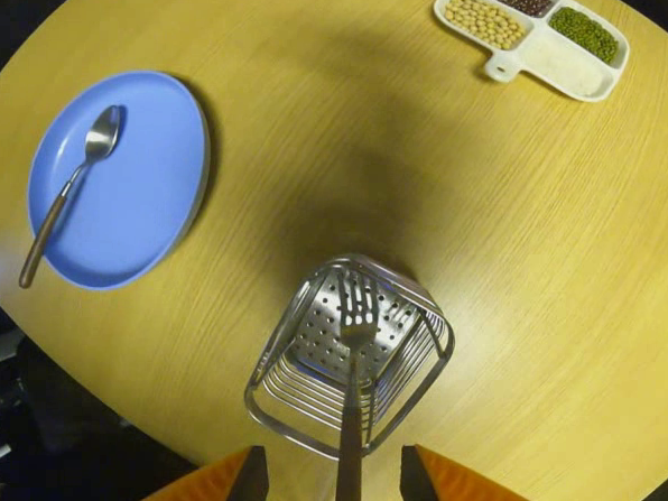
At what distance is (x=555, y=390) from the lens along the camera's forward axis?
0.228 metres

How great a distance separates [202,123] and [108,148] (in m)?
0.107

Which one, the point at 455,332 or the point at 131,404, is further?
the point at 131,404

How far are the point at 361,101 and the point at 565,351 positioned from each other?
25.9cm

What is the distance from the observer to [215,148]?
0.266m

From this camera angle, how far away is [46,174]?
0.269 m

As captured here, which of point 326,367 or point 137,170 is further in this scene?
point 137,170

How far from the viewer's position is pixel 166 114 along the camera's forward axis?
10.29 inches

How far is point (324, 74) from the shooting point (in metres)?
0.252

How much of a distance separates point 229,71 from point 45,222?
21.6cm

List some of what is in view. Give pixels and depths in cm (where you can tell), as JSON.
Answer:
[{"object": "fork", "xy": [350, 423]}, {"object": "blue plate", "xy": [142, 187], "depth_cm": 27.4}, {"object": "wire cutlery holder", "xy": [400, 313]}, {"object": "round wooden table", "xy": [512, 232], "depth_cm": 23.5}, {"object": "spoon", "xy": [70, 189], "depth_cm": 27.6}]

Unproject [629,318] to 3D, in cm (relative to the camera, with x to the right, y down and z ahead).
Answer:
(23.5, 4.9, 21.8)

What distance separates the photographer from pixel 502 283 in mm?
235

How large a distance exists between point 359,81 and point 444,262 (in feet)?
0.543

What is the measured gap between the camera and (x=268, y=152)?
0.855 ft

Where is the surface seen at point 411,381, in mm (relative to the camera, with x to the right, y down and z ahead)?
(56, 106, 243)

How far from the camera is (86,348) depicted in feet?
0.982
